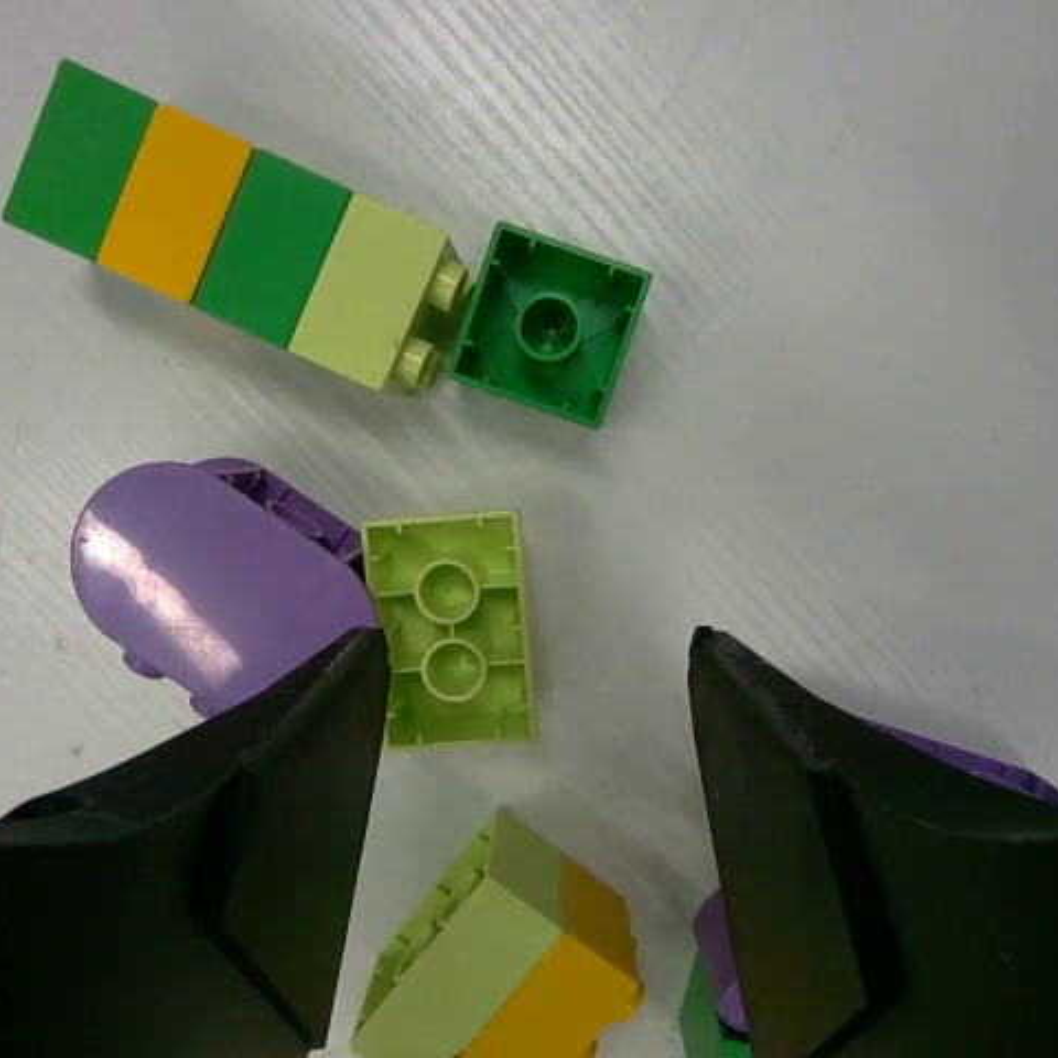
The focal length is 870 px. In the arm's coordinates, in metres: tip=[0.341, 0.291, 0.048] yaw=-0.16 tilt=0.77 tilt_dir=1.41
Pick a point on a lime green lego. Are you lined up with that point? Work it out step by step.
Lime green lego: at (441, 574)
Where the gripper would land if it went straight down: (537, 619)
Offset right in the image ≈ -0.019 m
Offset up in the image ≈ 0.009 m
Image right, in the arm's axes = (cos(yaw), sin(yaw)) = (cos(-0.16), sin(-0.16)) = (0.987, -0.159)
Image up, in the arm's axes = (-sin(yaw), cos(yaw)) = (0.159, 0.987)
Move = offset right · image right + offset up · image up = -0.019 · (0.987, -0.159) + 0.009 · (0.159, 0.987) = (-0.017, 0.012) m
Target = tip + move = (0.341, 0.291) + (-0.017, 0.012) = (0.324, 0.303) m
Distance to move = √((-0.017)² + 0.012²) = 0.021 m
Lined up (within 0.02 m)? 0.021 ≥ 0.02, so no
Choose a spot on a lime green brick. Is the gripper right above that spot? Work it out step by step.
Lime green brick: at (382, 309)
Where the gripper would land if it went straight down: (537, 619)
Offset right in the image ≈ -0.028 m
Offset up in the image ≈ 0.059 m
Image right, in the arm's axes = (cos(yaw), sin(yaw)) = (cos(-0.16), sin(-0.16)) = (0.987, -0.159)
Image up, in the arm's axes = (-sin(yaw), cos(yaw)) = (0.159, 0.987)
Move = offset right · image right + offset up · image up = -0.028 · (0.987, -0.159) + 0.059 · (0.159, 0.987) = (-0.018, 0.063) m
Target = tip + move = (0.341, 0.291) + (-0.018, 0.063) = (0.323, 0.354) m
Distance to move = √((-0.018)² + 0.063²) = 0.066 m
Lined up (within 0.02 m)? 0.066 ≥ 0.02, so no
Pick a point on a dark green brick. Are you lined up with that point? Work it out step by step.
Dark green brick: at (89, 133)
Where the gripper would land if it went straight down: (537, 619)
Offset right in the image ≈ -0.081 m
Offset up in the image ≈ 0.091 m
Image right, in the arm's axes = (cos(yaw), sin(yaw)) = (cos(-0.16), sin(-0.16)) = (0.987, -0.159)
Image up, in the arm's axes = (-sin(yaw), cos(yaw)) = (0.159, 0.987)
Move = offset right · image right + offset up · image up = -0.081 · (0.987, -0.159) + 0.091 · (0.159, 0.987) = (-0.065, 0.103) m
Target = tip + move = (0.341, 0.291) + (-0.065, 0.103) = (0.276, 0.394) m
Distance to move = √((-0.065)² + 0.103²) = 0.122 m
Lined up (within 0.02 m)? 0.122 ≥ 0.02, so no
